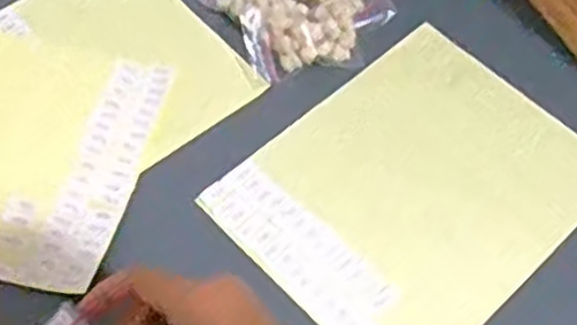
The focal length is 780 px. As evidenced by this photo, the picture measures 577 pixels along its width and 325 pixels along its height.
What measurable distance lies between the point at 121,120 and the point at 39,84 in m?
0.06

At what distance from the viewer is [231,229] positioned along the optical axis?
0.44 metres

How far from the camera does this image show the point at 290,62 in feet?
1.65

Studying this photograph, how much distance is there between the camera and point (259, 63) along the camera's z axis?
1.649ft

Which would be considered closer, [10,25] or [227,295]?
[227,295]

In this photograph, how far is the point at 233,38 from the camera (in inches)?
20.58

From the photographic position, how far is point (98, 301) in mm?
359

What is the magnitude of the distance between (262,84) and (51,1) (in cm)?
16.1

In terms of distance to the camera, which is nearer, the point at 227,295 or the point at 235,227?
the point at 227,295

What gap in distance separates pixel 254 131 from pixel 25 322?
0.589ft

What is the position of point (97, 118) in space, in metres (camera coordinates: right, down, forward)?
(-0.119, -0.027, 0.483)

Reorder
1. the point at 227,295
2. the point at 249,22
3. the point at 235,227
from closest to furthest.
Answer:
the point at 227,295
the point at 235,227
the point at 249,22

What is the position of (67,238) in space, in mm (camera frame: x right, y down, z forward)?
(-125, 43, 436)

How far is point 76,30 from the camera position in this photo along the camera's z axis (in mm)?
521

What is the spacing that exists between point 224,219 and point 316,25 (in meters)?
0.14

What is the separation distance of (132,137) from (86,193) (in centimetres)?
4.7

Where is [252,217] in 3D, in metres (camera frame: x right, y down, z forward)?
(-0.021, 0.032, 0.448)

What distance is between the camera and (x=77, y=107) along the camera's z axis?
488 mm

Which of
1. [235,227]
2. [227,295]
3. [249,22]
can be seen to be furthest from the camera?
[249,22]

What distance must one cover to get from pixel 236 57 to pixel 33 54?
132mm

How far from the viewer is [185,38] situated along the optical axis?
52.1cm

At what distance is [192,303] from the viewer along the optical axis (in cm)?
33.7

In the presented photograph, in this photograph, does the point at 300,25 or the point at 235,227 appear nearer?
the point at 235,227
